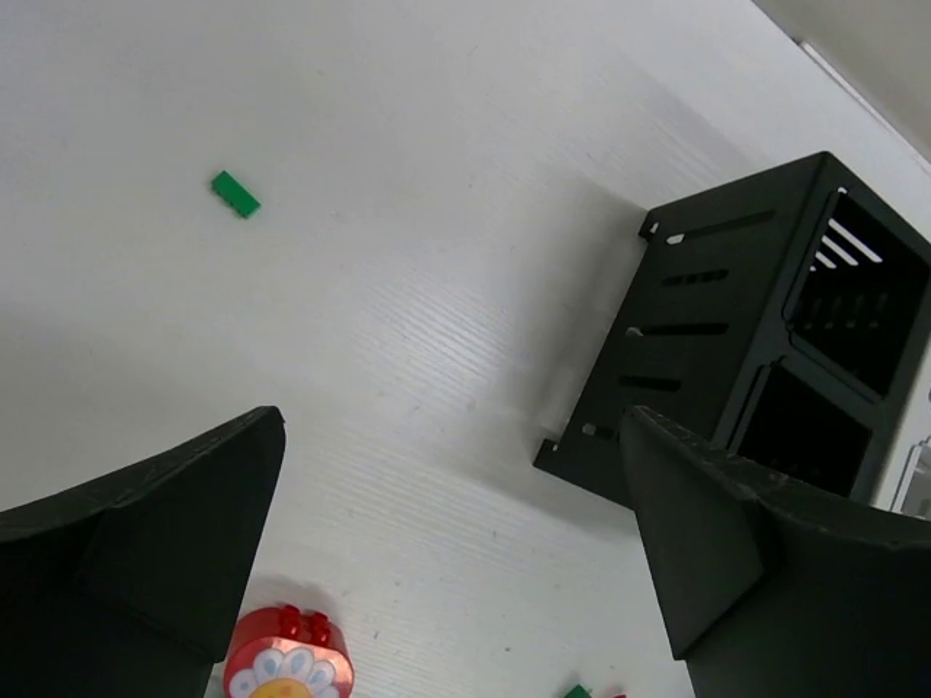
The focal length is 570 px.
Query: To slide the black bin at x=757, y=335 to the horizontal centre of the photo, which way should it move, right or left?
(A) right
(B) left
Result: (B)
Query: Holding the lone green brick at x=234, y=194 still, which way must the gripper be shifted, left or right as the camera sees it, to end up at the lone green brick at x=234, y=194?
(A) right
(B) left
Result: (B)
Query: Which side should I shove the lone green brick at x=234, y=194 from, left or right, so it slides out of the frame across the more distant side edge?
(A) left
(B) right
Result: (A)
